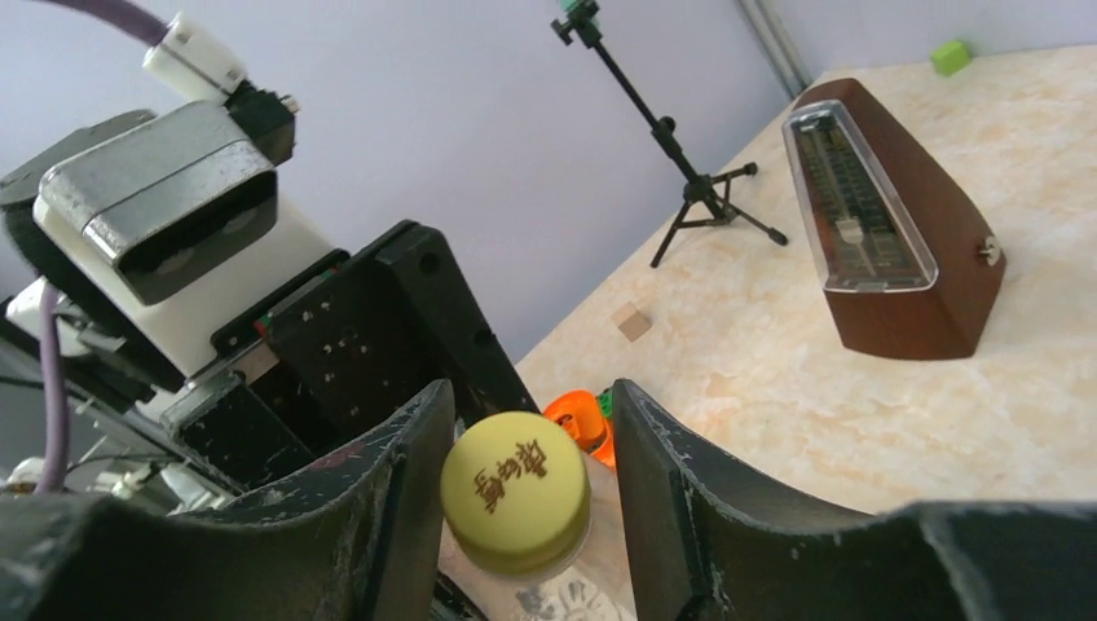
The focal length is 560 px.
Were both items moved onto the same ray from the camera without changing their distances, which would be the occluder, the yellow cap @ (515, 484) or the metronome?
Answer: The yellow cap.
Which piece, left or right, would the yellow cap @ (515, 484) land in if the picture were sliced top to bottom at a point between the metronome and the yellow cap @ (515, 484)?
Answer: Left.
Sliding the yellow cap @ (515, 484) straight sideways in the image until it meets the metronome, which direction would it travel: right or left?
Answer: Right.
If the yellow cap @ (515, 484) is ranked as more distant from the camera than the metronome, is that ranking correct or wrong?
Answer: Wrong.
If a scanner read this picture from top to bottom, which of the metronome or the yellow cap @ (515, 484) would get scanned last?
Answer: The yellow cap.
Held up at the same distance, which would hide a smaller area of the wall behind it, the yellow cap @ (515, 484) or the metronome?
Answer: The yellow cap.
